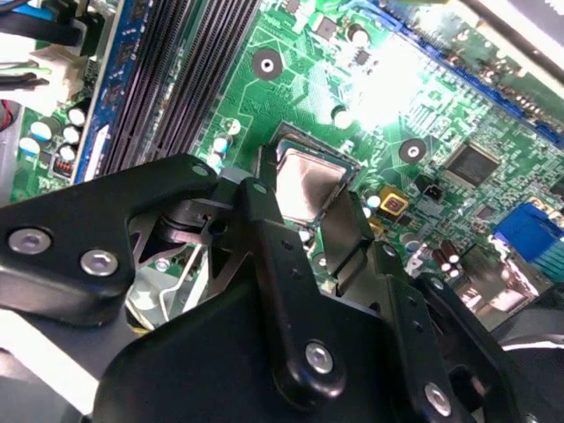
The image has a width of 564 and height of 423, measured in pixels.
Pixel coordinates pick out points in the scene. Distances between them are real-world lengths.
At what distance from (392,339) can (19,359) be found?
7.5 centimetres

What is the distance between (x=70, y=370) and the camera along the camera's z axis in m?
0.058

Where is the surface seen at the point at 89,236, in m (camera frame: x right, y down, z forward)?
(-0.038, 0.005, 0.069)

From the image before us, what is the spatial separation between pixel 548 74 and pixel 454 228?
0.120 meters

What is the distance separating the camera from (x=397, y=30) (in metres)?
0.119

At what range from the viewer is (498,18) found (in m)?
0.067

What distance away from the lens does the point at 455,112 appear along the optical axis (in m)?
0.148

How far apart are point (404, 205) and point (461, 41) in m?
0.091

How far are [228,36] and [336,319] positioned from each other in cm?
10.7

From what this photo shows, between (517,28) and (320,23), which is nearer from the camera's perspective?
(517,28)

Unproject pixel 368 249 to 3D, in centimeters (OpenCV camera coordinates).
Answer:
(3.1, 1.4, 12.3)

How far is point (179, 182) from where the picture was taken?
0.099m

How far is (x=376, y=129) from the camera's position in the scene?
0.152m

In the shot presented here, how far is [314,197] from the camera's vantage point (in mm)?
164

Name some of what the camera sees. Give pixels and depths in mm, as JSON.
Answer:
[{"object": "cpu", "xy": [307, 180], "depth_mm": 159}]

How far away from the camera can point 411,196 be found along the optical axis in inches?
6.74

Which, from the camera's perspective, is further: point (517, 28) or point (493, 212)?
point (493, 212)

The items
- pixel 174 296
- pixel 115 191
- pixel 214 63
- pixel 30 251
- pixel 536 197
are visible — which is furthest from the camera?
pixel 174 296
